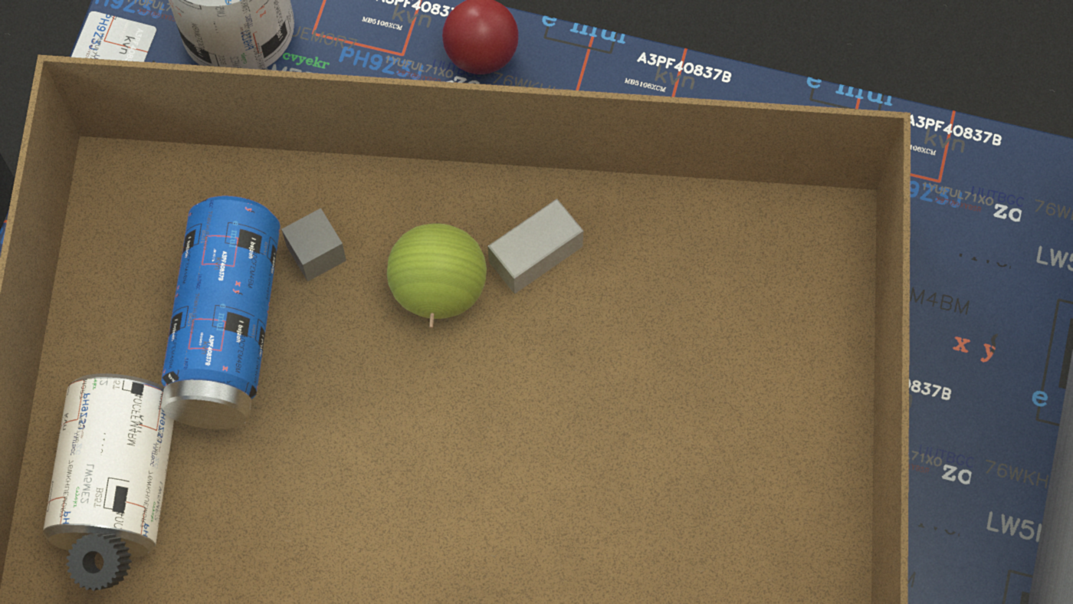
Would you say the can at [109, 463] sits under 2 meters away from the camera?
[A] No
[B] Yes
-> B
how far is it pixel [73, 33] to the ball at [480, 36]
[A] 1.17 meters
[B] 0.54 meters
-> A
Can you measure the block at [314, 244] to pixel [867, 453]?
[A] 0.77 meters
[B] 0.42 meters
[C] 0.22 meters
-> B
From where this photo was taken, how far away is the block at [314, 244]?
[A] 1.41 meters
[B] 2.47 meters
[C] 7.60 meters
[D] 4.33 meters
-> A
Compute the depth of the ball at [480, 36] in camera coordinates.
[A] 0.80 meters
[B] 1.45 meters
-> B
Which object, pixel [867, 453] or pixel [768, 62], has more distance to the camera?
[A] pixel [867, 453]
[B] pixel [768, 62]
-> B
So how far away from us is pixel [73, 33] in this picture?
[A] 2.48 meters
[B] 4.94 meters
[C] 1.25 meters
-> A
